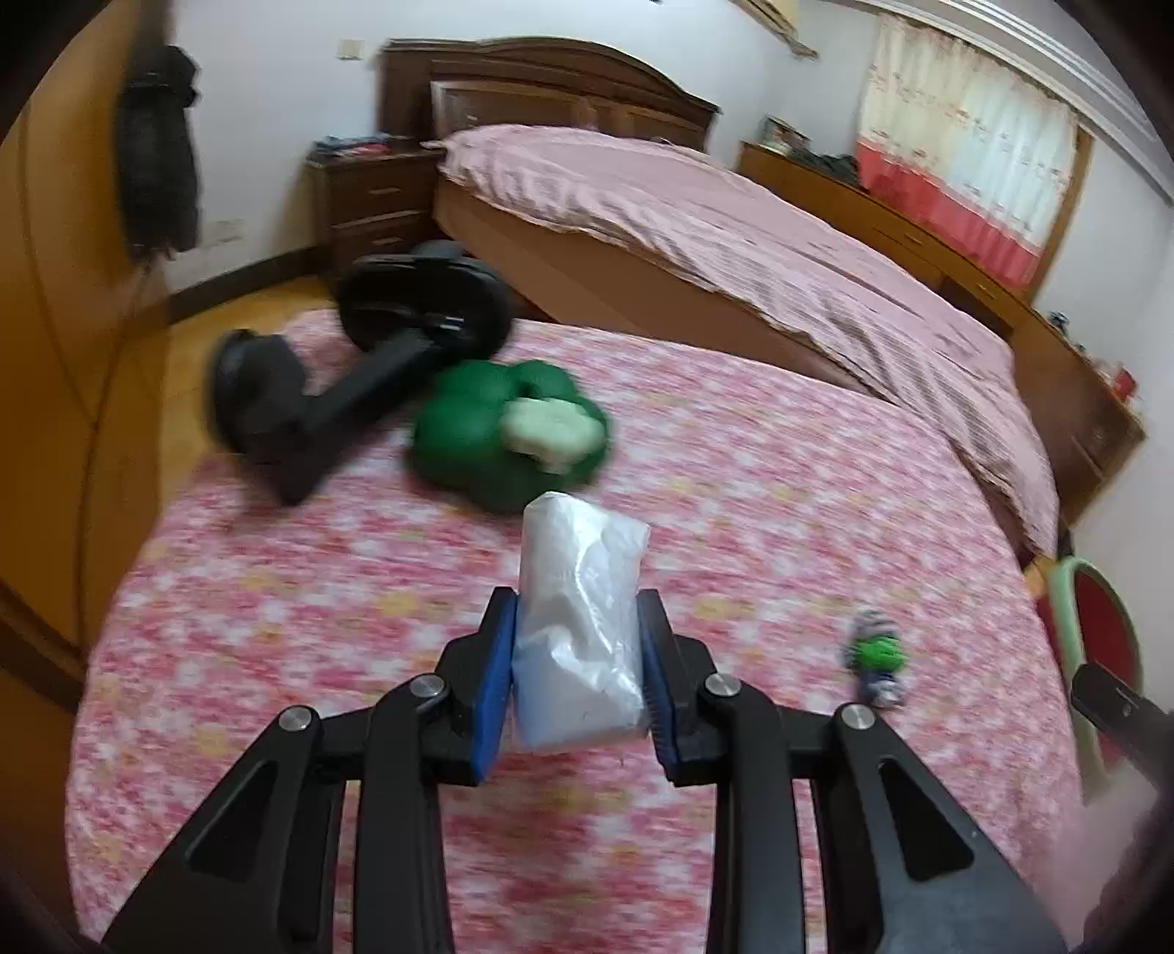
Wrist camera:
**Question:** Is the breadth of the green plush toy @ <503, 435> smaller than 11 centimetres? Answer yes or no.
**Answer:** Yes

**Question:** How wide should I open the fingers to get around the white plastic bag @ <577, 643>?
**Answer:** About 2.8 centimetres

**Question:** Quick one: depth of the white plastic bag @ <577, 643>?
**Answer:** About 9.7 centimetres

